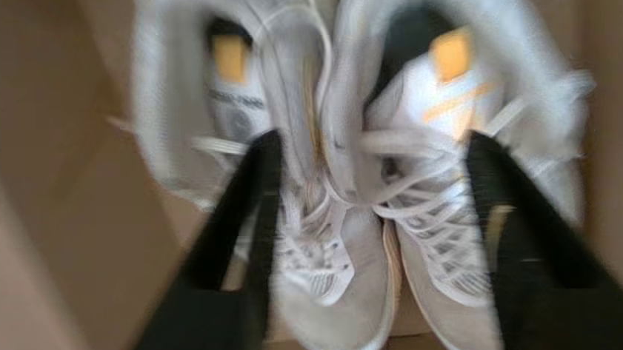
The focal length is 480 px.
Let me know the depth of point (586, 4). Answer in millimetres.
286

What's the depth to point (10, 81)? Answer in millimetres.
300

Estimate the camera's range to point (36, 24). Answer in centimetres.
31.9

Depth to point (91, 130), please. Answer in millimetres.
357

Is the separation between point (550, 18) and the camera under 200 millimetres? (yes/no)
no

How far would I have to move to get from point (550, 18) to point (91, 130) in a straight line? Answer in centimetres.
32.9

